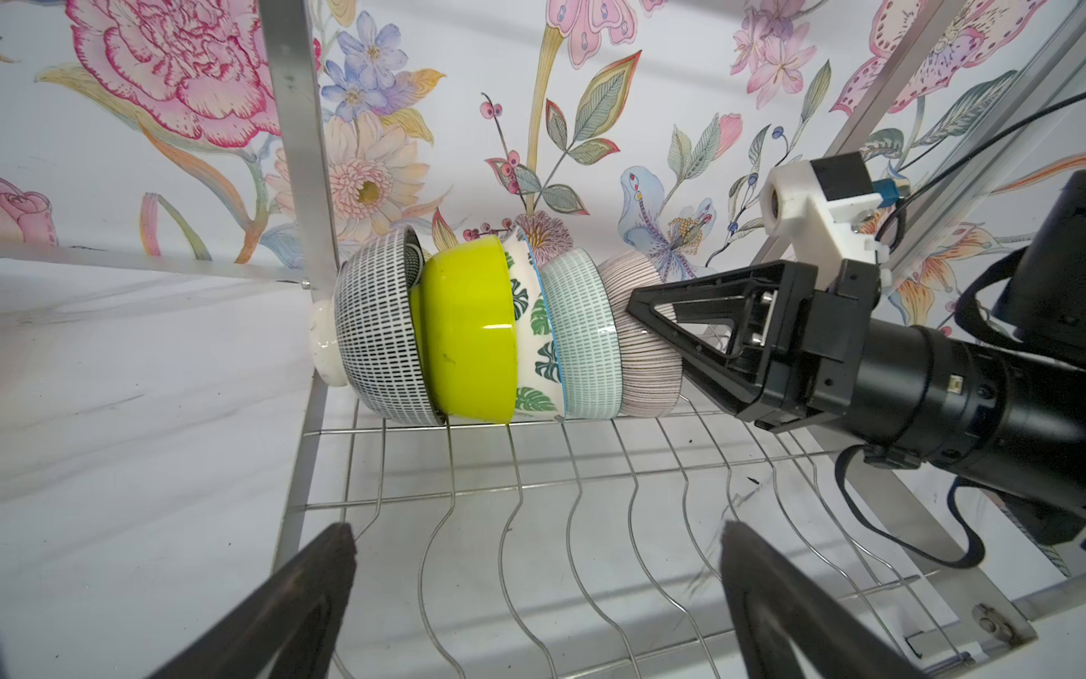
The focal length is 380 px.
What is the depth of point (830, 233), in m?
0.196
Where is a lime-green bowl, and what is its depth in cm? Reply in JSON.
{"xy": [469, 333], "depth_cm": 19.5}
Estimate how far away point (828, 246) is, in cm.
19.7
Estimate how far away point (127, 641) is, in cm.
17.0
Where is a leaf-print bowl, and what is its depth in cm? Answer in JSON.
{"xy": [541, 397], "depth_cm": 21.2}
